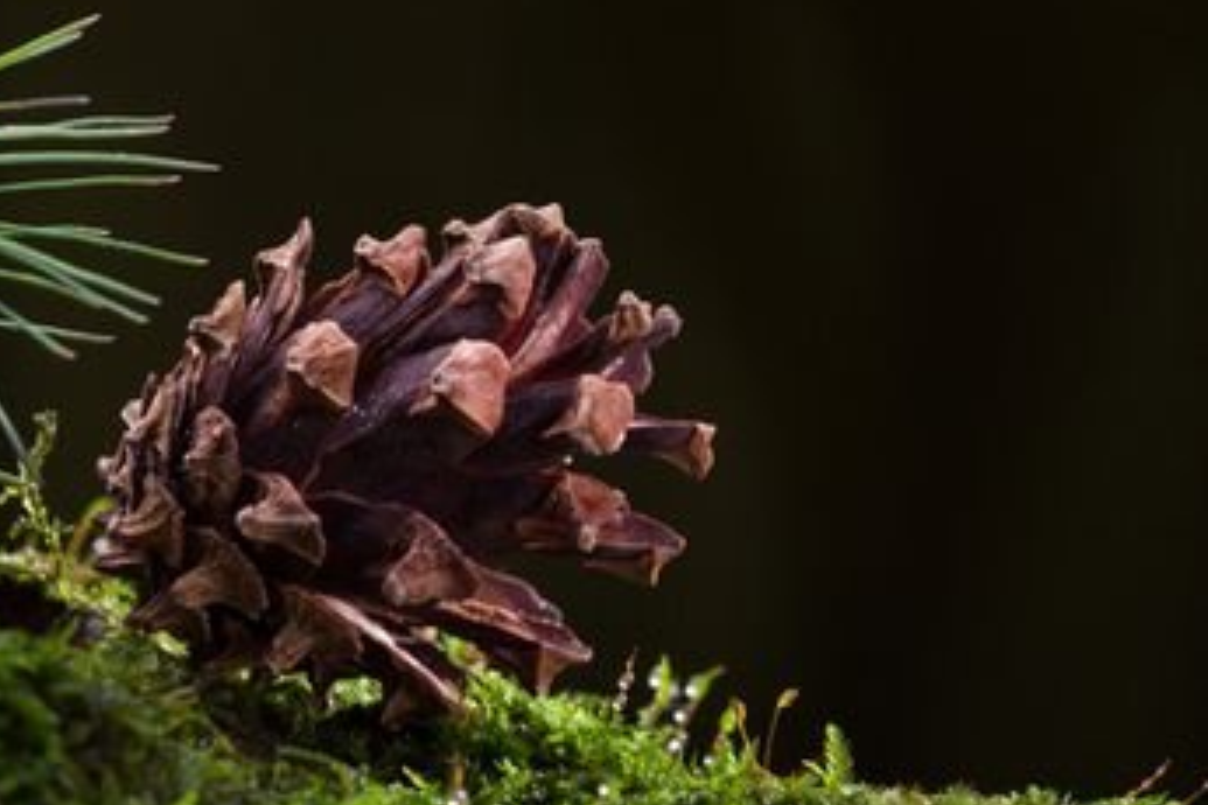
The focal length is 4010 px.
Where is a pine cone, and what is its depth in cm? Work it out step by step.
Pixel: (393, 460)
Opposite edges: (120, 572), (674, 334)
Size in pixels = sqrt((674 - 120)^2 + (572 - 334)^2) = 603 px
True size: about 5.7 cm
Depth = focal length * true size / size in pixels = 4010 * 5.7 / 603 = 37.9 cm
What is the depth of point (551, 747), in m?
0.39
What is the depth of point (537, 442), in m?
0.38
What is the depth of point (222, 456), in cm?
37.6
